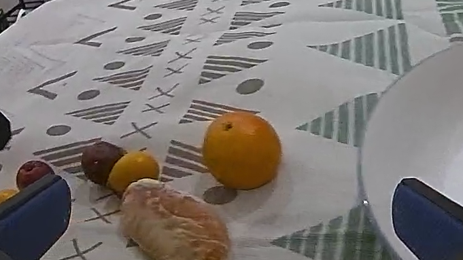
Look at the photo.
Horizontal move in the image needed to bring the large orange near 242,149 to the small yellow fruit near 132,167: left.
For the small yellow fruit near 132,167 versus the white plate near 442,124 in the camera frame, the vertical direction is down.
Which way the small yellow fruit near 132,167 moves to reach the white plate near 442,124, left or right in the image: right.
